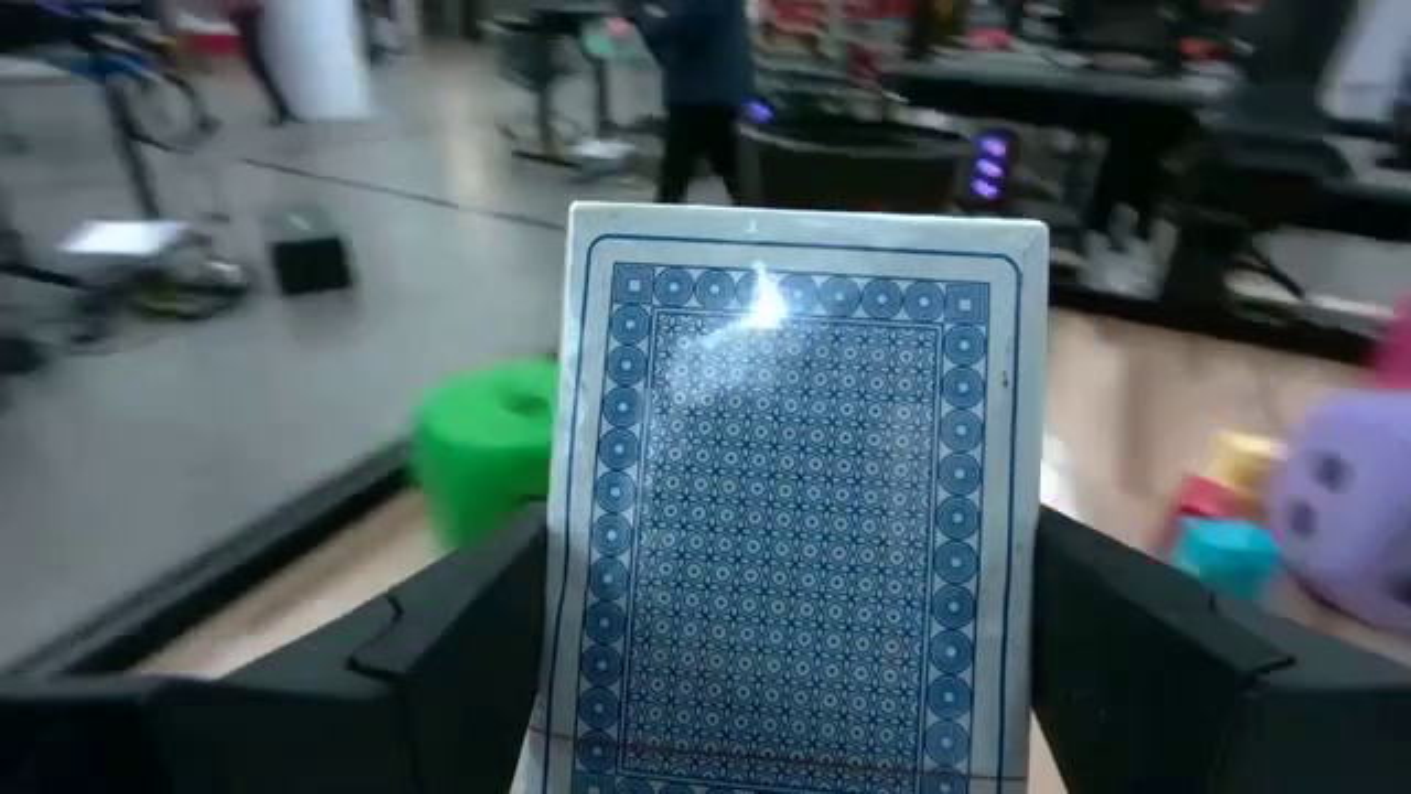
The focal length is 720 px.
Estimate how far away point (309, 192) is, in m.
3.594
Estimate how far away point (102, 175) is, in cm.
320.6
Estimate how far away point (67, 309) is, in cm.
232.6
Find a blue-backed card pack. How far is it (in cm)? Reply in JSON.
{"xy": [801, 437], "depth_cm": 9.1}
